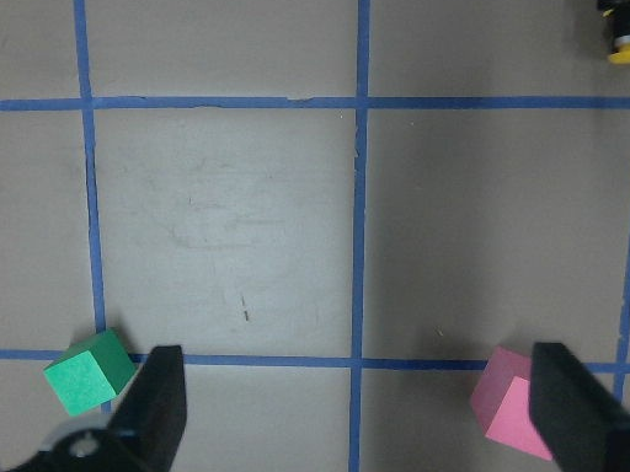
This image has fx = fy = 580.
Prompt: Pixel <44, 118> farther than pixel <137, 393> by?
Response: It's 384 millimetres deeper.

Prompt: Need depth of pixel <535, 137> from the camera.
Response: Pixel <535, 137> sits about 488 millimetres away.

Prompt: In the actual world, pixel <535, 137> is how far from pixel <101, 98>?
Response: I get 376 millimetres.

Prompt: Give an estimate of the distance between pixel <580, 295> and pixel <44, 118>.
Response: That's roughly 501 millimetres.

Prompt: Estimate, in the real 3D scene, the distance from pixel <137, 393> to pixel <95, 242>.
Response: Close to 439 millimetres.

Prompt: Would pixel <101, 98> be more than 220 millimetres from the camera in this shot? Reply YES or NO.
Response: YES.

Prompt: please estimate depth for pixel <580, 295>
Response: The depth is 516 millimetres.

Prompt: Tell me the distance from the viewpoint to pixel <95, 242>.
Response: Roughly 526 millimetres.

